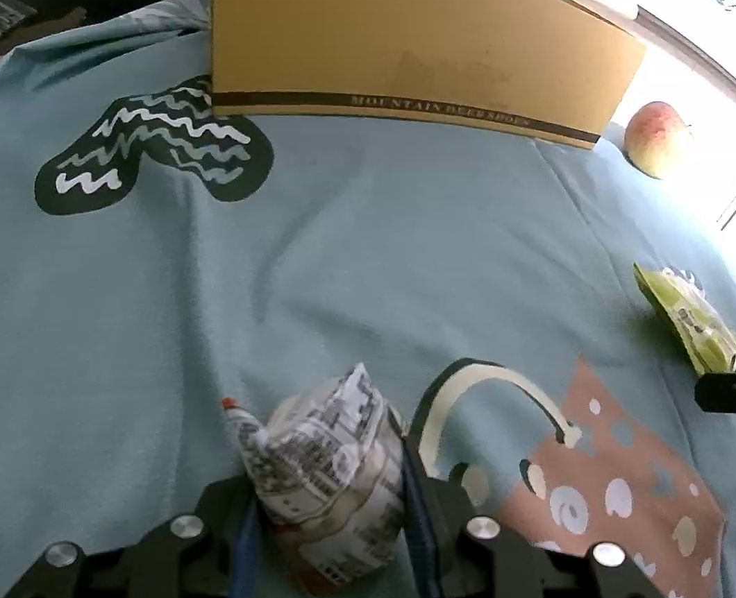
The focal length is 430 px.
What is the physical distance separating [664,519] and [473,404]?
10.8cm

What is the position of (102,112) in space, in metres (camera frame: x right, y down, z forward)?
(-0.174, -0.132, 0.228)

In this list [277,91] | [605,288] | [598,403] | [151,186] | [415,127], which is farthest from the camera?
[415,127]

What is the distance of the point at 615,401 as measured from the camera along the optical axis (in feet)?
0.552

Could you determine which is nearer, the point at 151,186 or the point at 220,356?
the point at 220,356

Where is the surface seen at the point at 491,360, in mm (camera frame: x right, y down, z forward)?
(50, 24, 167)

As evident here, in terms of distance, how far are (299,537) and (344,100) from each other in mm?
252

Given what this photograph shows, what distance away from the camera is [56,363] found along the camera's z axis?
125mm

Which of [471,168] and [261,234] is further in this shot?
[471,168]

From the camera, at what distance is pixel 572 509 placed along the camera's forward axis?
5.17 inches

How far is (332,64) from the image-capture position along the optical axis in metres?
0.234

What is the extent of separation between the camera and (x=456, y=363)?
0.162m

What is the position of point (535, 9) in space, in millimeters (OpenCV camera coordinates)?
(114, -193, 219)

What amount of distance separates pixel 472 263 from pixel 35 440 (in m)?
0.197

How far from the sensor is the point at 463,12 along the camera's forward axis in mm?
218

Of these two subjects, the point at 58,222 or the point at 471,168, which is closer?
the point at 58,222

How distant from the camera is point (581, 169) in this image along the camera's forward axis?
30.2 centimetres

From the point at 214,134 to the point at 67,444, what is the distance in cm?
18.7

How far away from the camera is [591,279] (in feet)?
0.712

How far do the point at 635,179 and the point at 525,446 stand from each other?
312 mm

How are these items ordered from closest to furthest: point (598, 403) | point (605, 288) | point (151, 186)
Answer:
1. point (598, 403)
2. point (151, 186)
3. point (605, 288)

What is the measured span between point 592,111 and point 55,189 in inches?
15.29

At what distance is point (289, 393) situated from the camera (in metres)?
0.139
